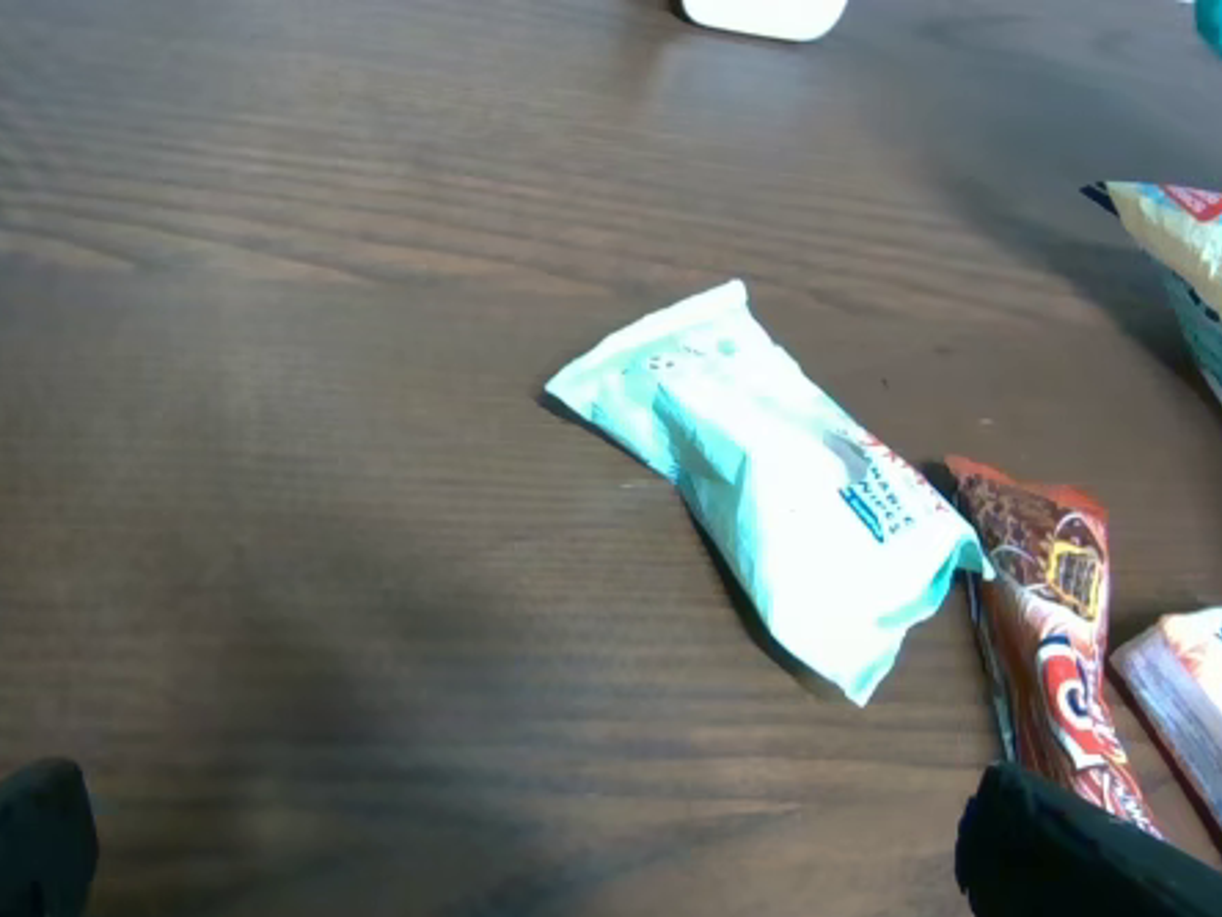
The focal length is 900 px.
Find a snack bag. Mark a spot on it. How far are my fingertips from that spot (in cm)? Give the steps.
Where the fingertips would meet: at (511, 813), depth ≈ 9.5 cm
Snack bag: at (840, 538), depth ≈ 22.9 cm
Forward = object depth - fingertip depth = 22.9 - 9.5 = 13.4 cm
Right of the fingertips ≈ 8.3 cm
Down from the fingertips ≈ -2.3 cm
Straight-line distance = sqrt(forward^2 + right^2 + down^2) = sqrt(13.4^2 + 8.3^2 + (-2.3)^2) = 15.9 cm
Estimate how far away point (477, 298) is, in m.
0.300
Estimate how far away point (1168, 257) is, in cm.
32.9
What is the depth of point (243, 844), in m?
0.188
